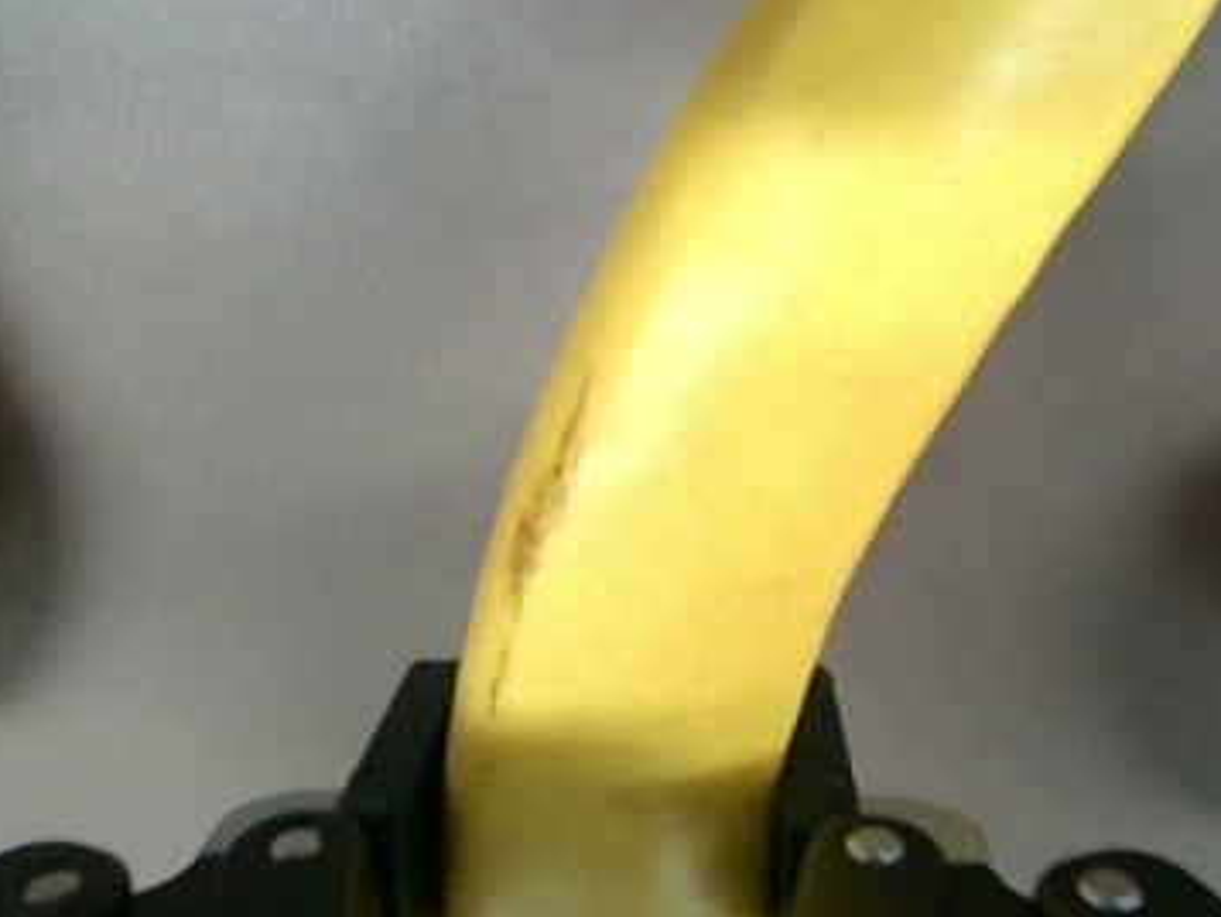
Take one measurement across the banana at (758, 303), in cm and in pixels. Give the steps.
Physical size ~ 3.4 cm
Endpoints: (615, 238), (957, 394)
Apparent size = sqrt((957 - 615)**2 + (394 - 238)**2) = 376 px
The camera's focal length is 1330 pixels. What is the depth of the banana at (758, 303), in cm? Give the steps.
Depth = focal length * physical size / apparent size = 1330 * 3.4 / 376 = 12.0 cm
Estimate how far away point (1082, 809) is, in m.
0.25
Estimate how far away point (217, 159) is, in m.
0.22
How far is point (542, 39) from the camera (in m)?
0.22
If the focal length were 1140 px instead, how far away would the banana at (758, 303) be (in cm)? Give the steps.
Depth = focal length * physical size / apparent size = 1140 * 3.4 / 376 = 10.3 cm
